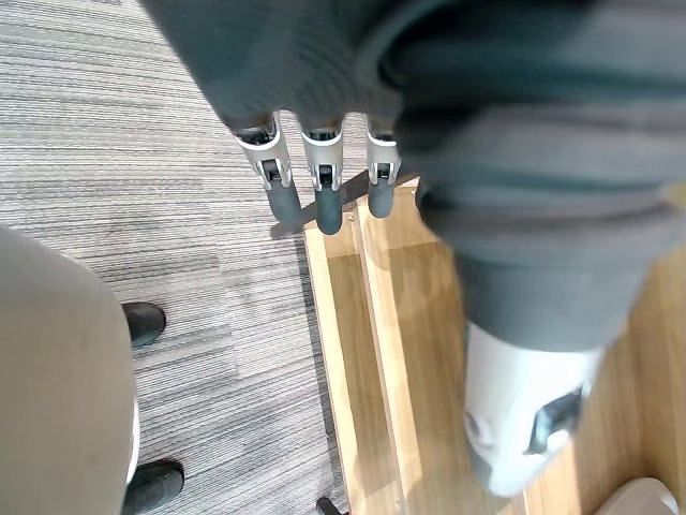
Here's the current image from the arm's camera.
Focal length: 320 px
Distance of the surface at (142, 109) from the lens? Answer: I'd estimate 50.6 centimetres.
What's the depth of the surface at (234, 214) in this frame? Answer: I'd estimate 56.7 centimetres.
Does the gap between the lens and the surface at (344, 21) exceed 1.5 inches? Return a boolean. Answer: true
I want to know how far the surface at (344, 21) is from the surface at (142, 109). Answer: roughly 59.1 centimetres
